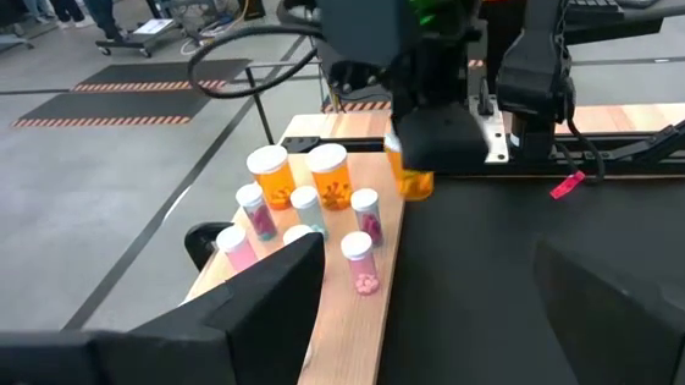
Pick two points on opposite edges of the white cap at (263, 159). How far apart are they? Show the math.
True size ≈ 4.5 cm
Opposite edges: (246, 161), (285, 158)
Size in pixels = √((285 − 246)² + (161 − 158)²) = 39 px
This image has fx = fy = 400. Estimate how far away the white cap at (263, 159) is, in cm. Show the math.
Distance from the camera = focal length × true size / size in pixels = 400 × 4.5 / 39 = 46.2 cm
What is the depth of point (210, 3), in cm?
388.8
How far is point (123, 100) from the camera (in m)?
2.925
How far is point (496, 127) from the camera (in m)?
0.595
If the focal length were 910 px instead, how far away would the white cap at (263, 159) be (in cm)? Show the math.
Distance from the camera = focal length × true size / size in pixels = 910 × 4.5 / 39 = 105.0 cm
